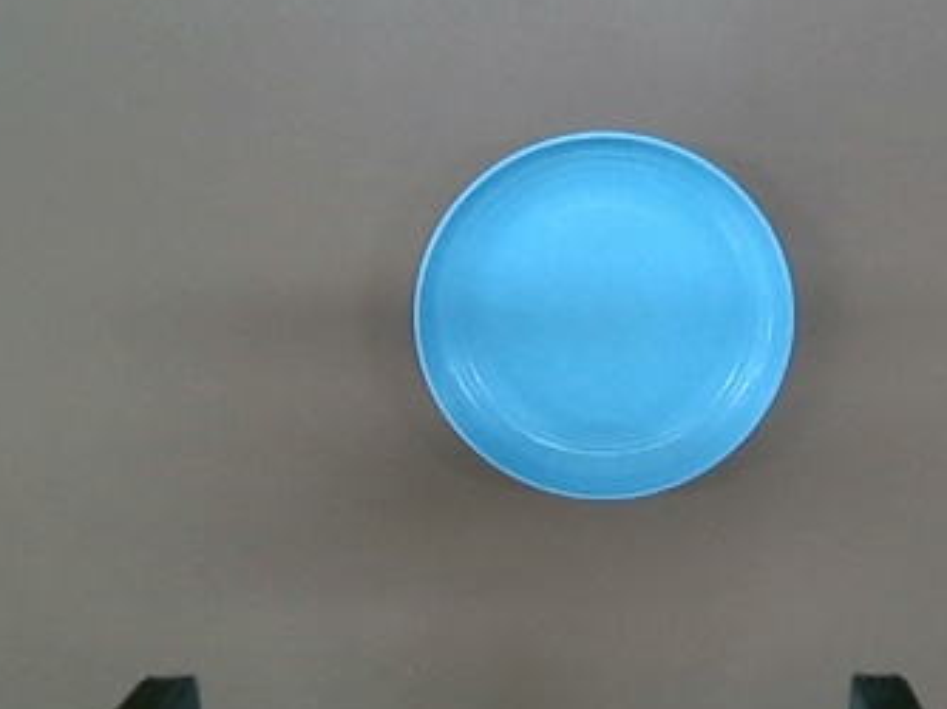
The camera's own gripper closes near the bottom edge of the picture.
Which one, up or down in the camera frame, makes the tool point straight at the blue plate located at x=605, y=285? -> Up
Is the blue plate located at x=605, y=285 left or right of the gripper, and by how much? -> Right 13 mm
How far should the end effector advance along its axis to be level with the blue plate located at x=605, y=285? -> About 429 mm
